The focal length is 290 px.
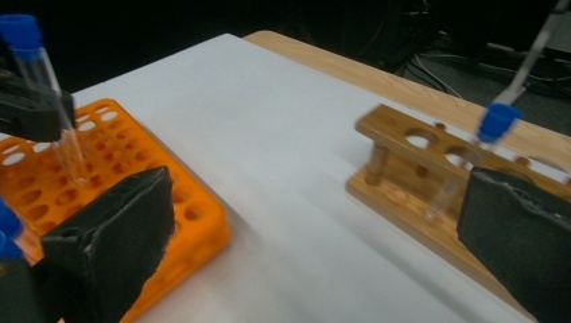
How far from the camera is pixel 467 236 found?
82mm

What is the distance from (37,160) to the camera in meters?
0.27

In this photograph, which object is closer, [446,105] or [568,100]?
[446,105]

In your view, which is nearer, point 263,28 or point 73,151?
point 73,151

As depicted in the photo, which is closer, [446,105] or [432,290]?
[432,290]

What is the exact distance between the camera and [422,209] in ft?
0.81

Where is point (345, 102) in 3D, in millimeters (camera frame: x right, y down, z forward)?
(81, -78, 394)

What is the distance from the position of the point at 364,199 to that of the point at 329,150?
3.14 inches

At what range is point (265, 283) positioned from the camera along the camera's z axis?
226 mm

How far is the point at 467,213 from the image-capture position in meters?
0.08

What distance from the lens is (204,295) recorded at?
22.2 centimetres

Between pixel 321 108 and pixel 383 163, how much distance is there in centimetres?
16.2

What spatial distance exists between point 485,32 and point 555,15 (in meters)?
0.23

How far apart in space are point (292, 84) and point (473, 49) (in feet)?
4.78

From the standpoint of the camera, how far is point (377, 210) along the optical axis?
0.864 ft

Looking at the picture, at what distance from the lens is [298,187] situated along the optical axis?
0.29 m

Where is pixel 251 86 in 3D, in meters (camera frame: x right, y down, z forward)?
(-0.051, -0.111, 0.438)

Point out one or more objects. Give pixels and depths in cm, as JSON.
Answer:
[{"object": "orange rack", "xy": [135, 155], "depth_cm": 26.8}, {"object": "held tube", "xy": [35, 69], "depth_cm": 16.0}]
